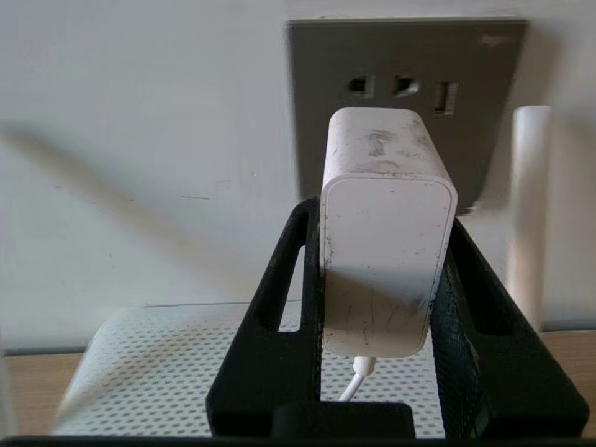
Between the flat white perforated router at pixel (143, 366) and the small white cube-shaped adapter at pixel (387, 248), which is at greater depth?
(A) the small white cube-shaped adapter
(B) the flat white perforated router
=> B
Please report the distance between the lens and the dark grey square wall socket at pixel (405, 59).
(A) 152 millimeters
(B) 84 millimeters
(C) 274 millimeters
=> A
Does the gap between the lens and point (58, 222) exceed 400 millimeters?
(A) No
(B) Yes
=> A
